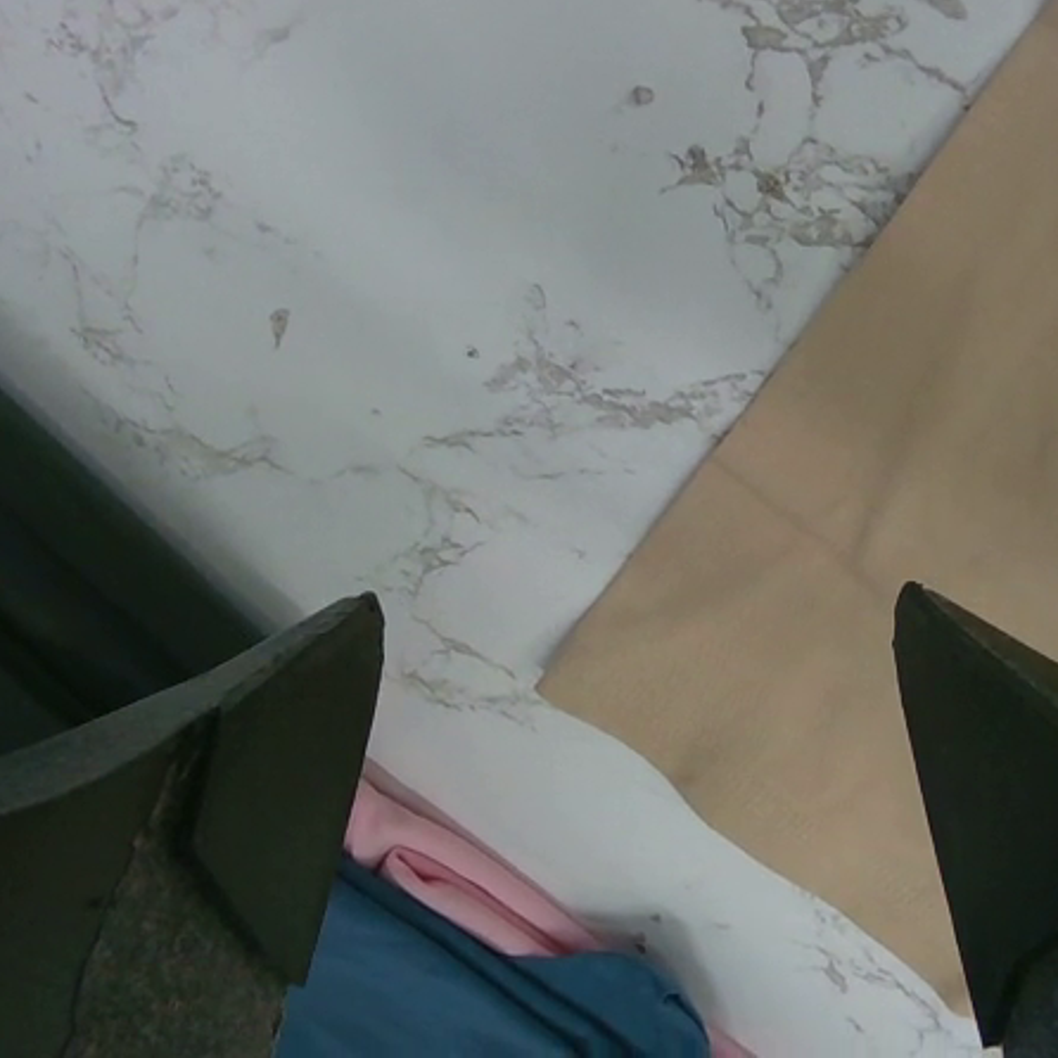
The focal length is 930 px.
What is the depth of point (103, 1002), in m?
0.074
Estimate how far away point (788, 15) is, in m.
0.190
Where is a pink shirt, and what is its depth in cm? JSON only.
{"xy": [442, 878], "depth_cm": 32.6}
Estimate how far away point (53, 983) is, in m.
0.068
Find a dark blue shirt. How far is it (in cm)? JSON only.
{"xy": [537, 997], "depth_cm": 31.4}
